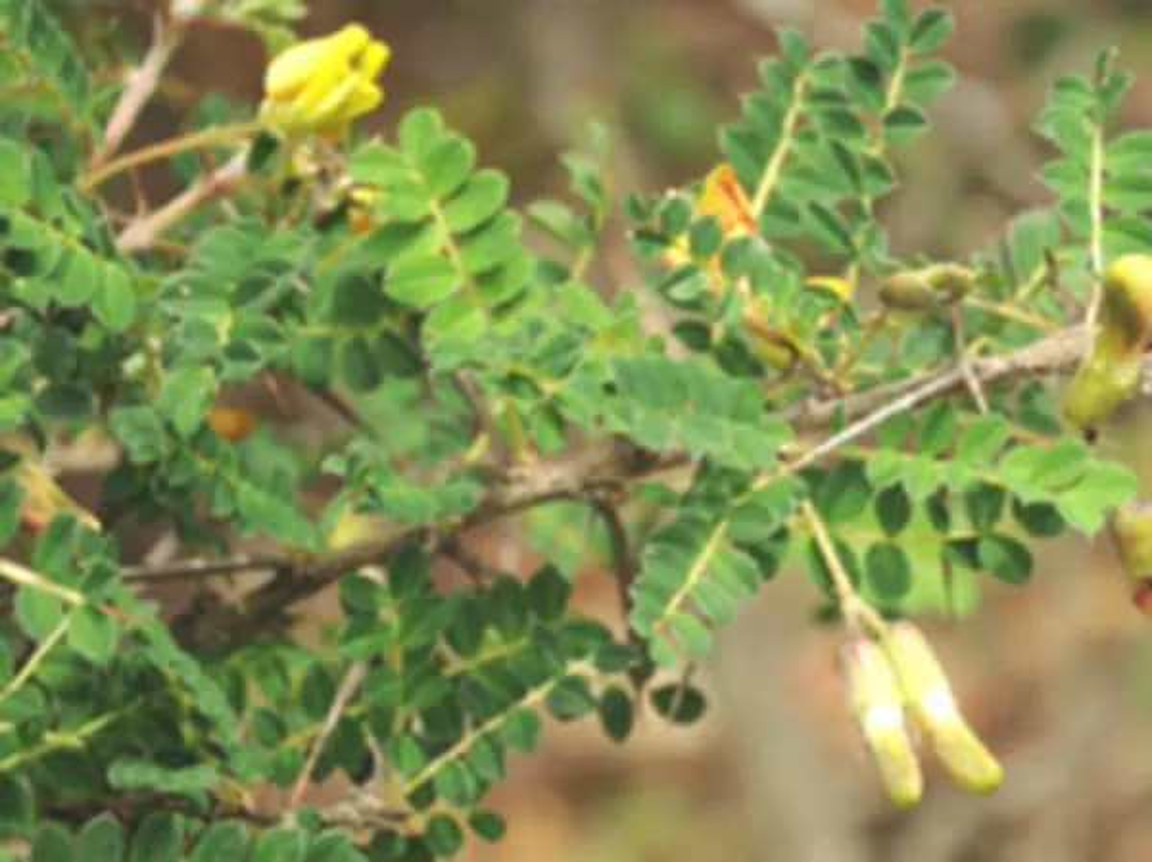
measured depth of the stem located at (x=1097, y=229):
18.8 inches
depth reading for the seed pod located at (x=882, y=720):
17.9 inches
the twig located at (x=600, y=480) / the stem located at (x=1097, y=229) distance:
3.3 inches
the yellow flower located at (x=325, y=83) camera range:
19.2 inches
the green leaf located at (x=162, y=776) z distance from camera:
17.5 inches
